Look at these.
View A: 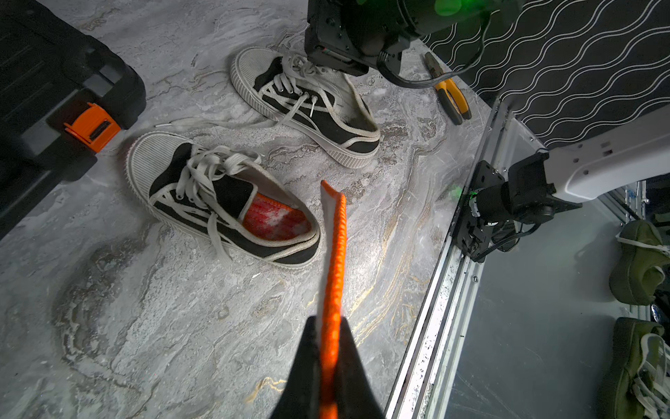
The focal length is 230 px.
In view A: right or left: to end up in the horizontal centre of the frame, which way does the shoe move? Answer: right
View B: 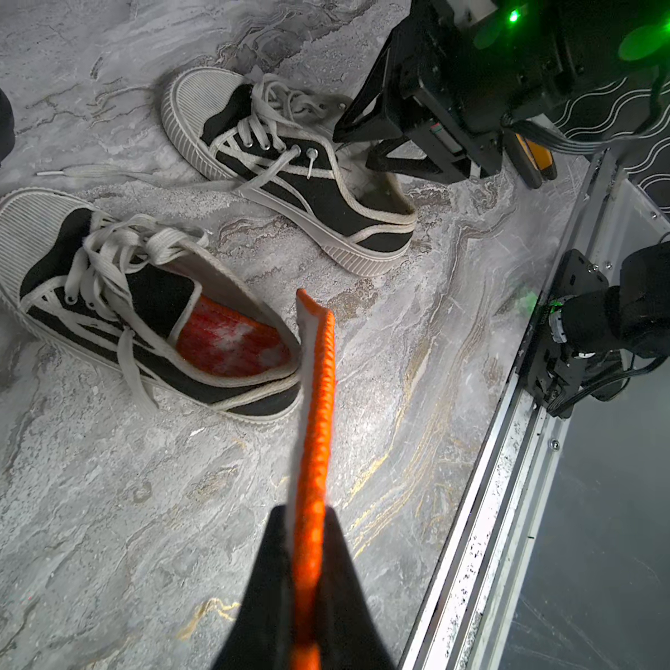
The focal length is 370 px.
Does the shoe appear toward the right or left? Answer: left
